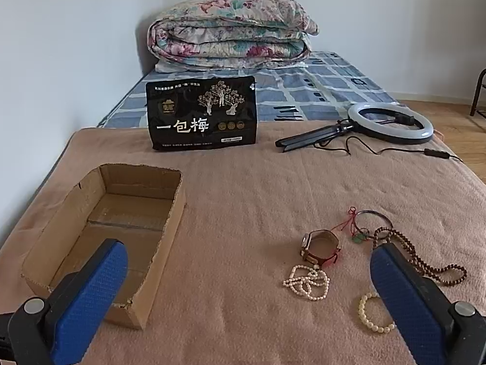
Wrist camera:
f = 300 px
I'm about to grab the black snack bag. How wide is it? 15.1 centimeters
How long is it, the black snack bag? 23.6 centimeters
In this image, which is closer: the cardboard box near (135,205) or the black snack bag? The cardboard box
